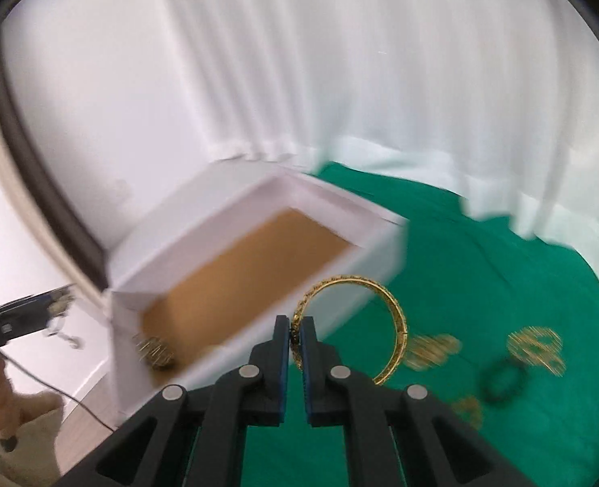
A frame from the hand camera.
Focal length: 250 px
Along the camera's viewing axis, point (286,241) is 511 mm out.
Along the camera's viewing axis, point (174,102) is 800 mm out.
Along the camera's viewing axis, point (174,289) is 497 mm out.
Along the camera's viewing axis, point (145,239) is 740 mm out.
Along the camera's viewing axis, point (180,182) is 959 mm out.
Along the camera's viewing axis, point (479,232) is 379 mm out.
